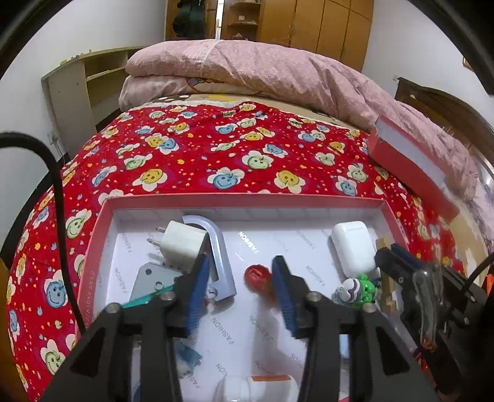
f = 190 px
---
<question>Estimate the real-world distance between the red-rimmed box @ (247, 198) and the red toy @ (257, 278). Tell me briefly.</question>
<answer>Around 6.2 cm.</answer>
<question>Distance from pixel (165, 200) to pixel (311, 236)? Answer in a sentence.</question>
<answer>That's roughly 13.2 cm.</answer>
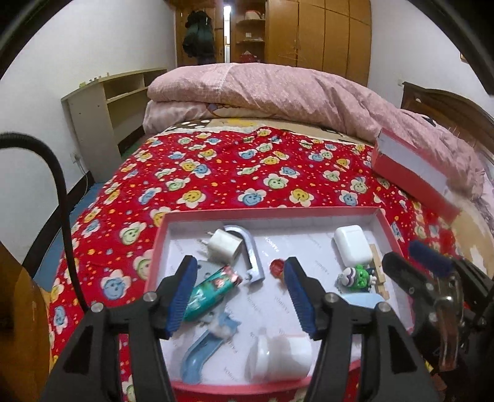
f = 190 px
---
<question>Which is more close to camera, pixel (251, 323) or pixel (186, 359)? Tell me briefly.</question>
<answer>Looks like pixel (186, 359).</answer>
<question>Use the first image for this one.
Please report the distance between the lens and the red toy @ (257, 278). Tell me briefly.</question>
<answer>Looks like 13.2 cm.</answer>
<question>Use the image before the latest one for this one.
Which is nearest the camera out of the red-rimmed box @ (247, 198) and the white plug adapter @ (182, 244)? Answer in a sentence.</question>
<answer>That would be the white plug adapter.</answer>
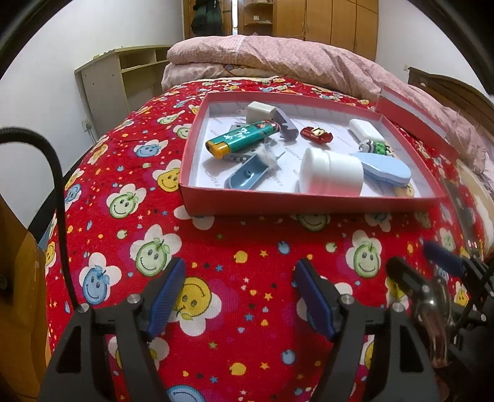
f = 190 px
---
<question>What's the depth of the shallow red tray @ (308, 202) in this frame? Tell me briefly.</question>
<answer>12.0 cm.</answer>
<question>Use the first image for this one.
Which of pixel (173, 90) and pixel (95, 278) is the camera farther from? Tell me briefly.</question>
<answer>Pixel (173, 90).</answer>
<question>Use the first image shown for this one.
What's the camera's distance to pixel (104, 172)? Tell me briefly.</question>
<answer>19.3 cm.</answer>
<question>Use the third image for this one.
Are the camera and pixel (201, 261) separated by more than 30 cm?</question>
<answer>no</answer>
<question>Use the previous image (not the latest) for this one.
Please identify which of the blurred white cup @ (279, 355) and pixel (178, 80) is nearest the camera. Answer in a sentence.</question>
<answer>The blurred white cup @ (279, 355) is closer to the camera.</answer>
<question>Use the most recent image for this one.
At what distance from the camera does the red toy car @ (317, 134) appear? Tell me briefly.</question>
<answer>Around 18.8 cm.</answer>
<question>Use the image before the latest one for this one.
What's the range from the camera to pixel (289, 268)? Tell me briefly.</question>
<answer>10.9 cm, roughly.</answer>
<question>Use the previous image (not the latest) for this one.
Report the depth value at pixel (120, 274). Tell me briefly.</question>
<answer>Around 17.8 cm.</answer>
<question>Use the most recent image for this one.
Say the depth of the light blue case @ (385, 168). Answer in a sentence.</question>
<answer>Its depth is about 14.8 cm.</answer>
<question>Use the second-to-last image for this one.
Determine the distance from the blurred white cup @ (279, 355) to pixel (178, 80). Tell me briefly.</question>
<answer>Estimated: 78.2 cm.</answer>
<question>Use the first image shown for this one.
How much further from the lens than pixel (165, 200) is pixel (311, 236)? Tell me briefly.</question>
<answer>About 2.6 cm.</answer>
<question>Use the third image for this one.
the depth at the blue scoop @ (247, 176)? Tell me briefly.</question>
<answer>Approximately 15.3 cm.</answer>
